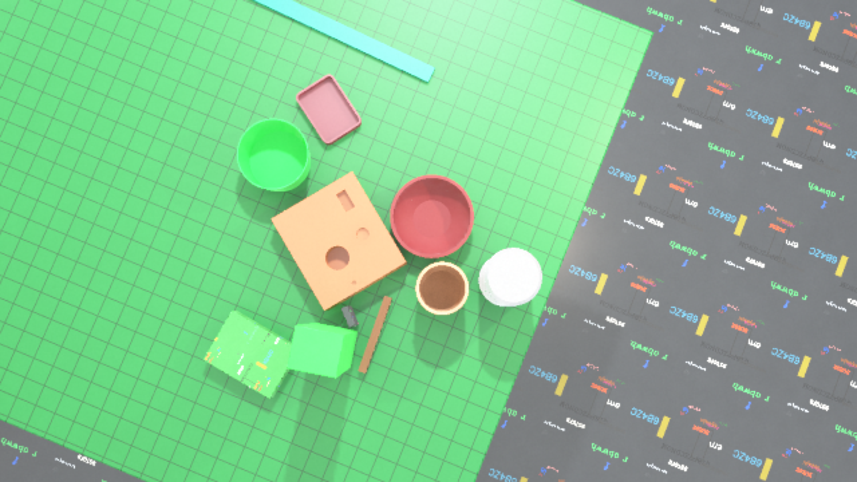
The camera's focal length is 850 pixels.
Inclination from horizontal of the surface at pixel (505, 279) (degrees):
0
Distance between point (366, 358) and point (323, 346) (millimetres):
162
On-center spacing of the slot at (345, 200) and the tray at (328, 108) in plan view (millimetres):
126
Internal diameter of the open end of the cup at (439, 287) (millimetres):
55
